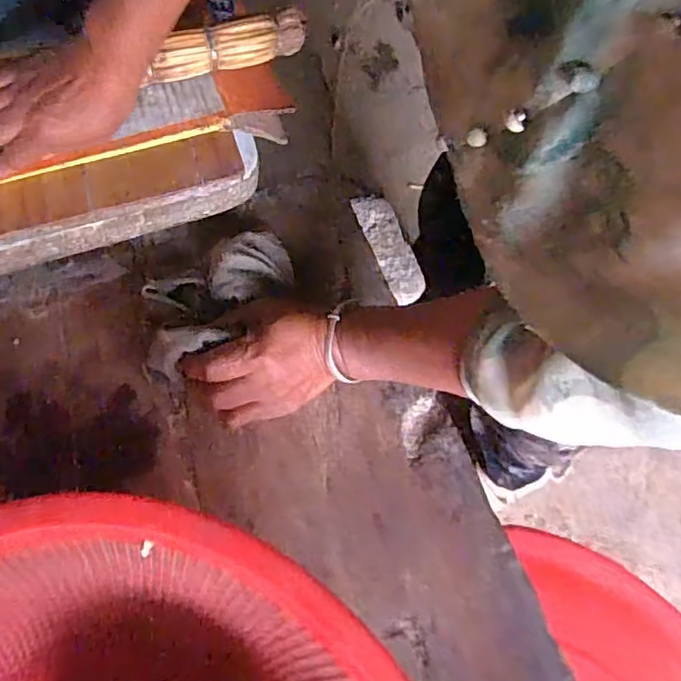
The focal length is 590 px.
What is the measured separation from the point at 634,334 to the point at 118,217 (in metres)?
0.37

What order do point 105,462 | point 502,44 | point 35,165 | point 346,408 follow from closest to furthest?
point 502,44, point 35,165, point 105,462, point 346,408

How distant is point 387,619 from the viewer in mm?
495

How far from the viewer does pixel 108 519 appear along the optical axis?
0.34 m

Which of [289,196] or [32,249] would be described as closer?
[32,249]

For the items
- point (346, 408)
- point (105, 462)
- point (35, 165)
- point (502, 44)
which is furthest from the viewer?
point (346, 408)

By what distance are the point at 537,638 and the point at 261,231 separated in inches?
14.28

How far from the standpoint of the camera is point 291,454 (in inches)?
20.06

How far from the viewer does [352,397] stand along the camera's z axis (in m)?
0.52

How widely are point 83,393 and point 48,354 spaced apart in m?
0.05

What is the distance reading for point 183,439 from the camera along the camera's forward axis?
490 mm

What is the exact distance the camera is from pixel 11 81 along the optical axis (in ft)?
1.23

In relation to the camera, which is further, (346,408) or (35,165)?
(346,408)

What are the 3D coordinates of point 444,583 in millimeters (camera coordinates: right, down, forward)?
(66, 167, 505)

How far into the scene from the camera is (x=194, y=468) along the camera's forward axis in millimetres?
487

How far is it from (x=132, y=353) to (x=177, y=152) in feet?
0.58

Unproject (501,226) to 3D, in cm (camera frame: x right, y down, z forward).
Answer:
(7.9, -6.1, 31.4)

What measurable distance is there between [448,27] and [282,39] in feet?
0.71

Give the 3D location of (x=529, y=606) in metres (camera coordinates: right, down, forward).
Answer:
(0.124, 0.178, 0.510)

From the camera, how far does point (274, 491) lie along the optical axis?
501mm

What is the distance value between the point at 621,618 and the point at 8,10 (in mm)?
846

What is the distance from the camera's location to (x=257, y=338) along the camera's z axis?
1.500 ft

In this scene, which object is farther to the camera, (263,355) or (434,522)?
(434,522)
